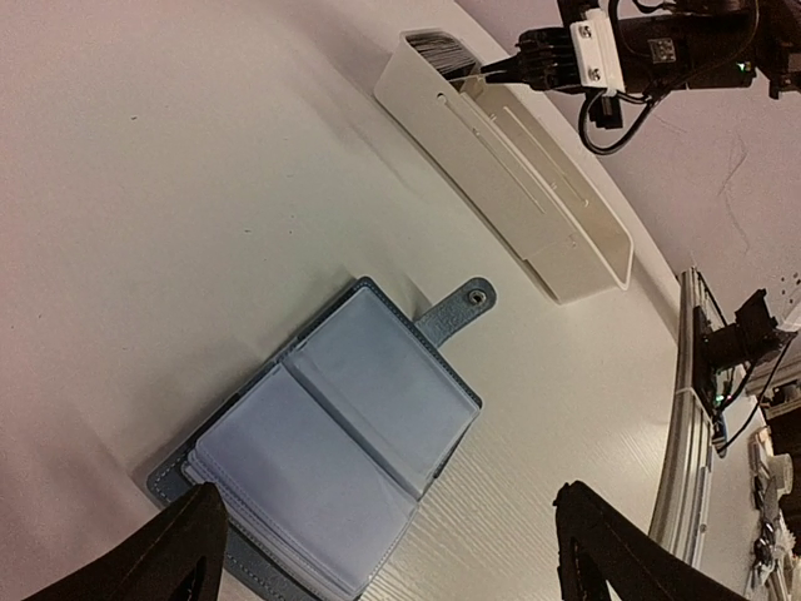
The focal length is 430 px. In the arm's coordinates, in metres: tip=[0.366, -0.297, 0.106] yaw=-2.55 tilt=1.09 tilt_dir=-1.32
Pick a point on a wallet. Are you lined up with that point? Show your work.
Wallet: at (323, 456)
Where the gripper would land if lowered straight down: (274, 515)
Error right in the picture ≈ 0.022 m
Error up in the picture ≈ 0.029 m
Picture right, in the arm's axes = (cos(yaw), sin(yaw)) = (cos(-2.55), sin(-2.55)) = (-0.830, -0.558)
Picture up, in the arm's axes = (-sin(yaw), cos(yaw)) = (0.558, -0.830)
Move = error right × picture right + error up × picture up = 0.022 × (-0.830, -0.558) + 0.029 × (0.558, -0.830) = (-0.002, -0.036) m
Goal = tip + move = (0.366, -0.297) + (-0.002, -0.036) = (0.364, -0.333) m
Length of the move = √((-0.002)² + (-0.036)²) = 0.036 m
Lined up (within 0.02 m)? 0.036 ≥ 0.02, so no
